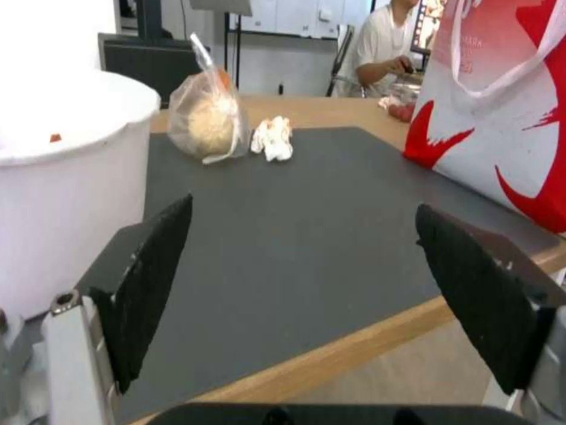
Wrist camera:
Please tell me the depth of point [240, 235] as seen from the camera. Use mm. Spell it out.
two hundred eighty-six millimetres

Which is nearer to the camera, would you say: point [28, 230] or point [476, 382]?
point [28, 230]

Tell which is farther away: point [319, 352] or point [266, 107].
point [266, 107]

If I drew a straight line from point [483, 142] to point [240, 235], how long would it be, in mm? Spell it out.
three hundred forty-eight millimetres

Along the viewing direction, how far away is point [481, 67], in mm? Spell it out.
three hundred seventy-four millimetres

how far apart point [266, 107] and point [476, 382]
Use mm. Spell it out.
one thousand one hundred fifty-one millimetres

